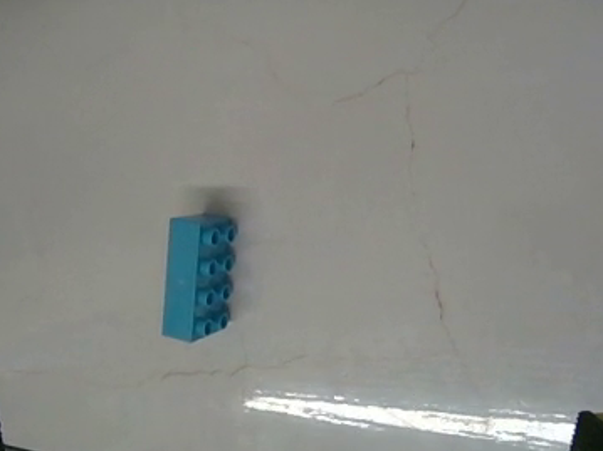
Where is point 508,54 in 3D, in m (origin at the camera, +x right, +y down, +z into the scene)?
(0.092, -0.076, 0.294)

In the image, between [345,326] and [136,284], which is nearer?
[345,326]

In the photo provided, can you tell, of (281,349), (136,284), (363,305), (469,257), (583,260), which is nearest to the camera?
(583,260)

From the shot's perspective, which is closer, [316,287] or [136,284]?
[316,287]

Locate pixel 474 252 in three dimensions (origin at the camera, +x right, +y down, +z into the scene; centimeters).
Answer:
(7.9, 1.2, 30.7)

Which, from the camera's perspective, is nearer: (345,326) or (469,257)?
(469,257)

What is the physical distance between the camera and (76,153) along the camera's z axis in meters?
0.405

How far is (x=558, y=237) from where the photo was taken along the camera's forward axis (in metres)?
0.292

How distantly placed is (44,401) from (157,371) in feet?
0.327

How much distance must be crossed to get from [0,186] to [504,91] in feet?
1.071

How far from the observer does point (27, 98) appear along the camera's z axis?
41.9 cm

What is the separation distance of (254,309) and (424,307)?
0.306 feet

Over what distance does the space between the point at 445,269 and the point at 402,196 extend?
40 millimetres

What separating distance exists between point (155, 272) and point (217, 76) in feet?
0.393

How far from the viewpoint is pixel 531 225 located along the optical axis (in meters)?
0.296

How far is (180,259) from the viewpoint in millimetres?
342

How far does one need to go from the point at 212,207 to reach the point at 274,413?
4.63 inches

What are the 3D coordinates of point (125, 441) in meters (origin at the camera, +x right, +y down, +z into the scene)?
(-0.109, 0.134, 0.407)

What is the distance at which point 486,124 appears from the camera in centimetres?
30.0

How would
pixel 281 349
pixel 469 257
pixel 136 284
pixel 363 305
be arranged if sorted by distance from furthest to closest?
pixel 136 284
pixel 281 349
pixel 363 305
pixel 469 257

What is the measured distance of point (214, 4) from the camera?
35.5 cm

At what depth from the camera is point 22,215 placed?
42.9cm

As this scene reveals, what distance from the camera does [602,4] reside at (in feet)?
0.906
